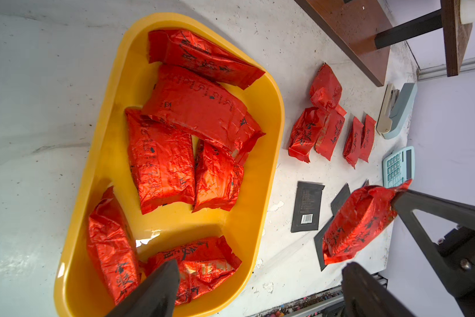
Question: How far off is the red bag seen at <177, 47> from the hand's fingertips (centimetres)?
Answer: The straight-line distance between the gripper tips and the red bag seen at <177, 47> is 17.5 cm.

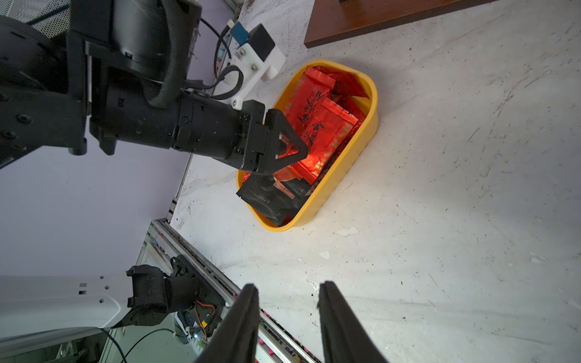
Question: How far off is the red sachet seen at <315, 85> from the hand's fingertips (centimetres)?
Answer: The straight-line distance between the gripper tips and the red sachet seen at <315, 85> is 27.6 cm.

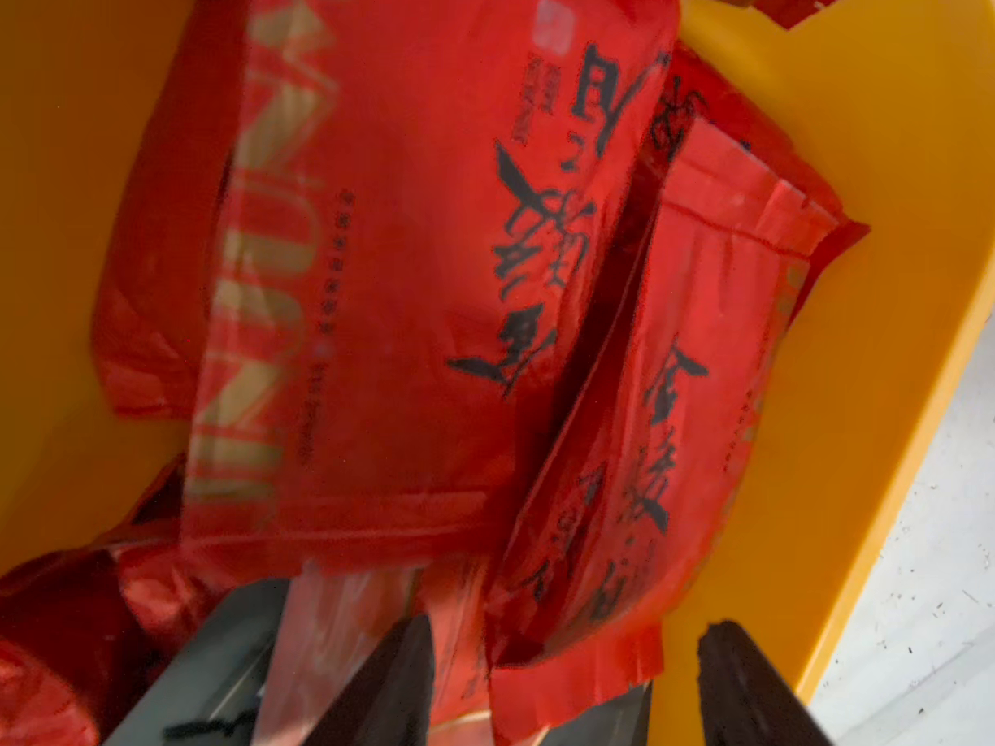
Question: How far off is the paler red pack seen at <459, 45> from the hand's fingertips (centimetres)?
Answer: The straight-line distance between the gripper tips and the paler red pack seen at <459, 45> is 9.0 cm.

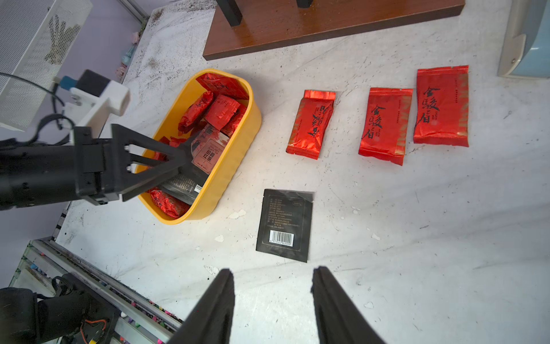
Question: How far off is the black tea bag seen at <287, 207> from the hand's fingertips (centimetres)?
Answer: The straight-line distance between the gripper tips and the black tea bag seen at <287, 207> is 19.7 cm.

